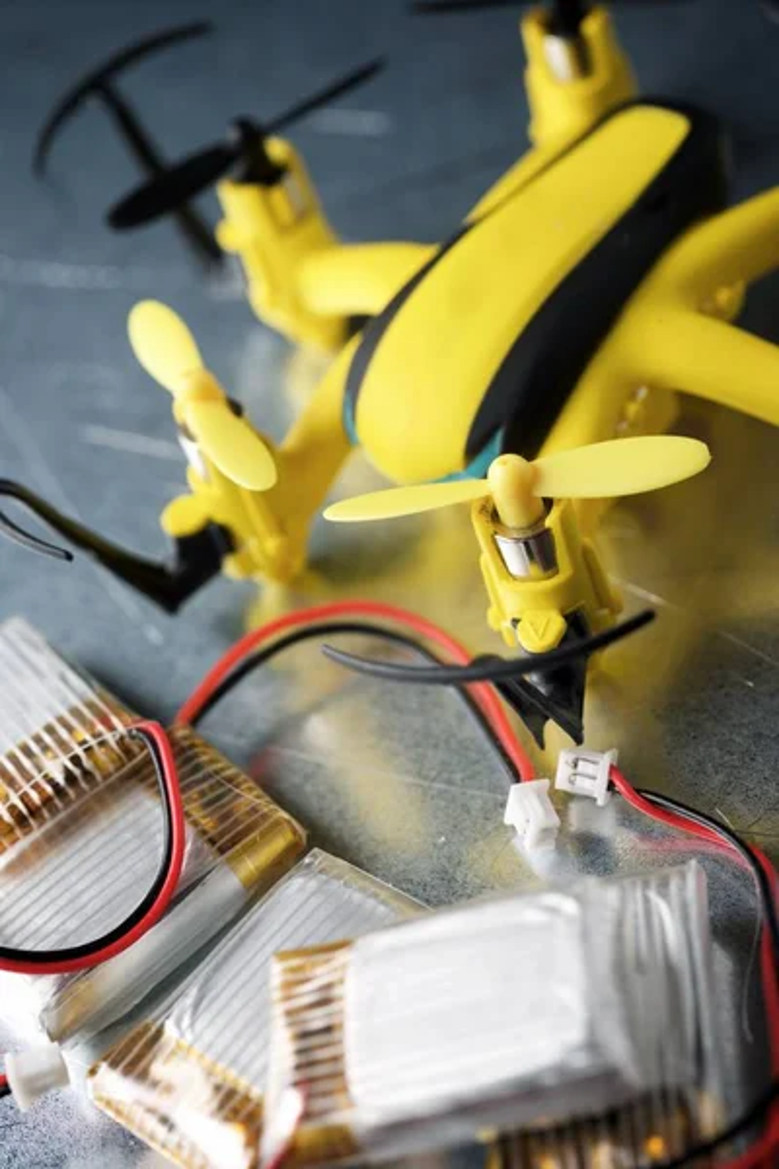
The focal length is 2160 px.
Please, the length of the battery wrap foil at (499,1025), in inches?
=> Maybe 1.2 inches.
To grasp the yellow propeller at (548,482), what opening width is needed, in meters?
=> roughly 0.005 meters
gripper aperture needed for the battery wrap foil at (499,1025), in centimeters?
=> Approximately 1.8 centimeters.
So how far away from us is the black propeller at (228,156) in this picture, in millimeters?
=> 211 millimeters, roughly.
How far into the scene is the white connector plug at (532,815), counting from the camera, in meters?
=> 0.173 meters or so.
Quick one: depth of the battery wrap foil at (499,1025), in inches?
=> The battery wrap foil at (499,1025) sits about 5.8 inches away.
